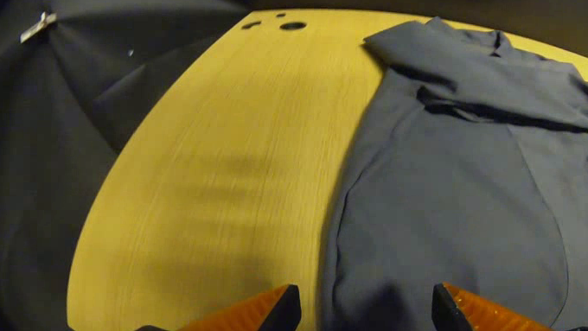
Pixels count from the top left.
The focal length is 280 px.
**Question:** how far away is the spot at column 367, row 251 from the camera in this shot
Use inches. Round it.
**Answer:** 8 inches

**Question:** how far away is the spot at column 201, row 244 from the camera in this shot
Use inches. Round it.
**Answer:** 9 inches

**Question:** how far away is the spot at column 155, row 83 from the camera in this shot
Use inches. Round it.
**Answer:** 24 inches

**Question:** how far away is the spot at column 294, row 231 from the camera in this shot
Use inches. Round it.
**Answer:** 9 inches

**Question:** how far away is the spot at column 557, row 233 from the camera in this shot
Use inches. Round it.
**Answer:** 7 inches

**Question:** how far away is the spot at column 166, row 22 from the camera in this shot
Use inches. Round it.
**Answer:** 21 inches

